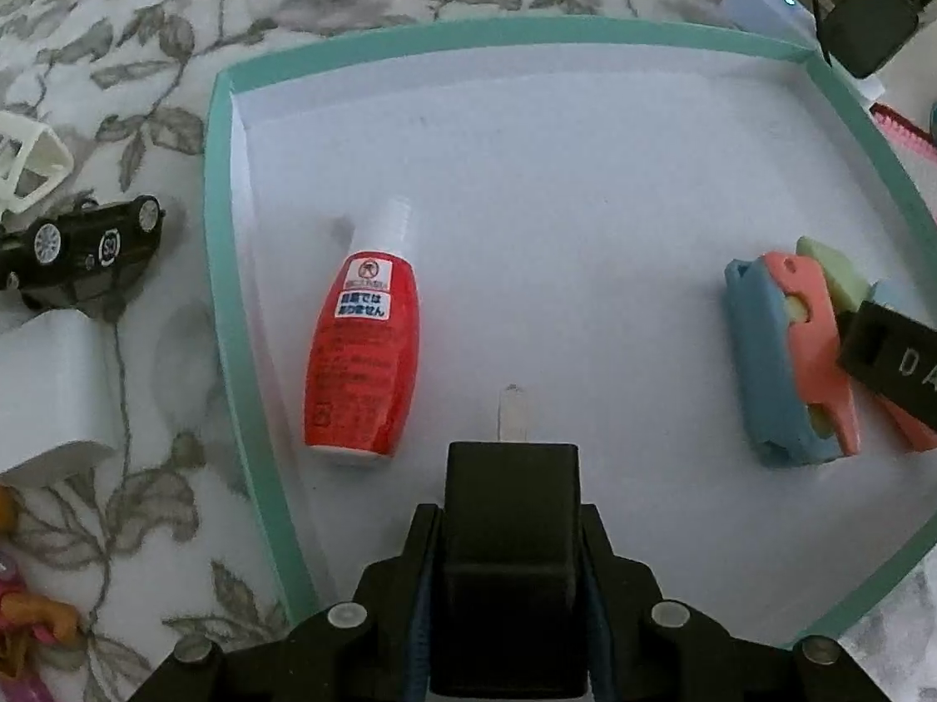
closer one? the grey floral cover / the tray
The grey floral cover
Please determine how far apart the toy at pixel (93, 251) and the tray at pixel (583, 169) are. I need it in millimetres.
160 mm
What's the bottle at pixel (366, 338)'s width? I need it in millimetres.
26 mm
